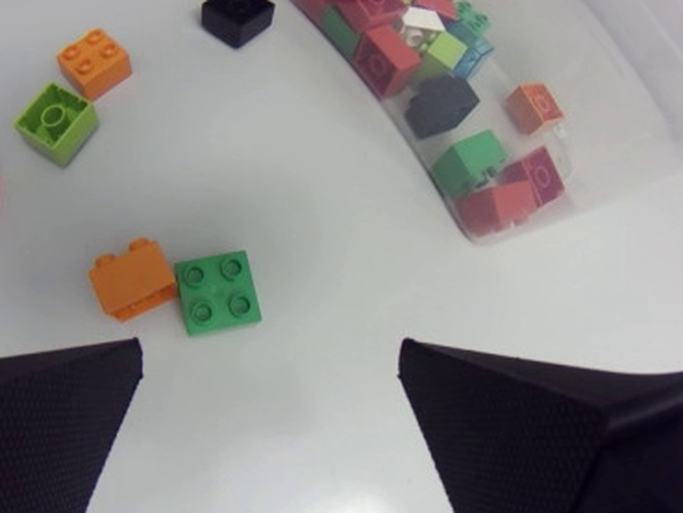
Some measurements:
Q1. Is it more than 38 cm from the camera to the spot at (202,317)? True or false?
A1. False.

Q2. From where this photo was taken, how far away is the spot at (117,441), in centimetres? A rough figure will do.
A2. ~16 cm.

Q3. Please compare the green brick located at (223,291) and the spot at (139,99) and say which is nearer to the camera.
A3. The green brick located at (223,291).

Q4. depth of the spot at (487,350)
Report lengths in centimetres. A rough figure will do.
A4. ~22 cm.

Q5. camera to the spot at (160,149) distance pls
Report lengths in centimetres. A rough figure will do.
A5. ~20 cm.

Q6. Estimate the camera's range to the spot at (448,212). Report lengths in centimetres. A rough figure will do.
A6. ~24 cm.

Q7. Compute the norm of the vector from the spot at (487,350) to the green brick located at (223,291). Report lengths in centimetres. A rough figure will do.
A7. ~15 cm.

